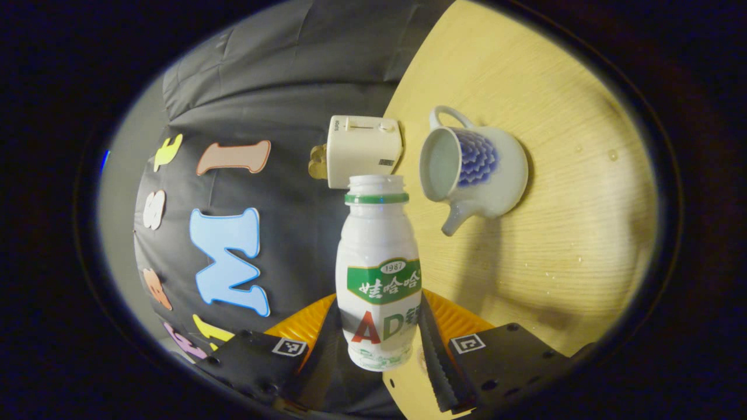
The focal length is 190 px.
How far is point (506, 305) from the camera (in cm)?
12.6
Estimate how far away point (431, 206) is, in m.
0.30
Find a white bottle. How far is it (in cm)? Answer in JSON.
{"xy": [377, 273], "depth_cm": 9.1}
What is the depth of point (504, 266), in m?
0.14
